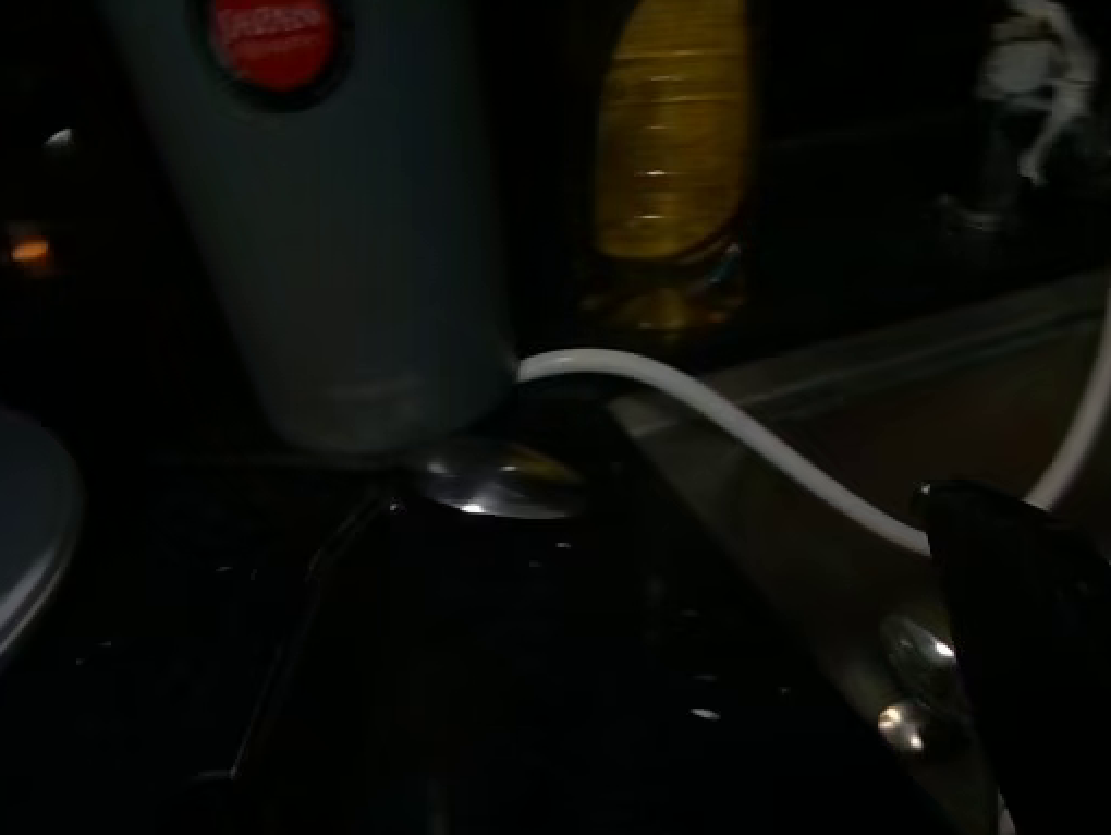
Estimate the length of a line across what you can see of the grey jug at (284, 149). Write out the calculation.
Actual span ~ 10.5 cm
Edges: (167, 170), (484, 114)
Apparent span = sqrt((484 - 167)**2 + (170 - 114)**2) = 322 px
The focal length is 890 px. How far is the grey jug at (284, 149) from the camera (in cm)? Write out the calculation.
Depth = focal length * actual span / apparent span = 890 * 10.5 / 322 = 29.0 cm
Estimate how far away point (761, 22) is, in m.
0.38
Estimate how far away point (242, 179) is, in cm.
27.4
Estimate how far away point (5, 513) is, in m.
0.29
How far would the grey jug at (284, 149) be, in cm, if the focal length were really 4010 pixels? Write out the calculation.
Depth = focal length * actual span / apparent span = 4010 * 10.5 / 322 = 130.8 cm
